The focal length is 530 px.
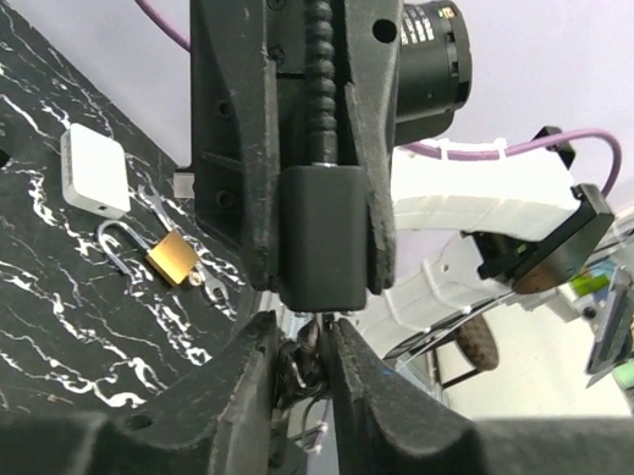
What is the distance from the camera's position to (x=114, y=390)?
493mm

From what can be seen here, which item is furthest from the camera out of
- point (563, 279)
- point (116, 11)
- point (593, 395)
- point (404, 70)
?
point (593, 395)

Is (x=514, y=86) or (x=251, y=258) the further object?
(x=514, y=86)

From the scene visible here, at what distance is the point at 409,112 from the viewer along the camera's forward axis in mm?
270

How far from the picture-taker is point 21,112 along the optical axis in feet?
1.898

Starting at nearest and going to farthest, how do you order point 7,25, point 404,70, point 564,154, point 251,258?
point 251,258 < point 404,70 < point 564,154 < point 7,25

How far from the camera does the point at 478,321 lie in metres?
2.045

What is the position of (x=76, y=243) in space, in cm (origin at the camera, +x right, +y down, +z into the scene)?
(-25.2, 0.7, 54.8)

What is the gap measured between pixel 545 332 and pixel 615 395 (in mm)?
464

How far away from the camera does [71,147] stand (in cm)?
58.7

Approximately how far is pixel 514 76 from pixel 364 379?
71.0 centimetres

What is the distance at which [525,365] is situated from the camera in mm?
2742

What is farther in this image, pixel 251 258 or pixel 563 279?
pixel 563 279

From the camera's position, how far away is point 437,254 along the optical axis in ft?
1.724

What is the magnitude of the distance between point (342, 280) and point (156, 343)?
1.636ft

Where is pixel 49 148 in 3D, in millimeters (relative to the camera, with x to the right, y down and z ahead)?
(-297, -99, 585)

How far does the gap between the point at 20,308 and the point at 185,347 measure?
0.188 m

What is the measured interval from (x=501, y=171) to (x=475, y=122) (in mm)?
399

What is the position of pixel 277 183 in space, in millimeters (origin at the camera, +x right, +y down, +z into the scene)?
(-9, -12, 122)

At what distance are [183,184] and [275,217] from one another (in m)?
0.081

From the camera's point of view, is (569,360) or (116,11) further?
(569,360)

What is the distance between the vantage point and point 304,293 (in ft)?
0.371

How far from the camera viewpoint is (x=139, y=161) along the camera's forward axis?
0.708 metres
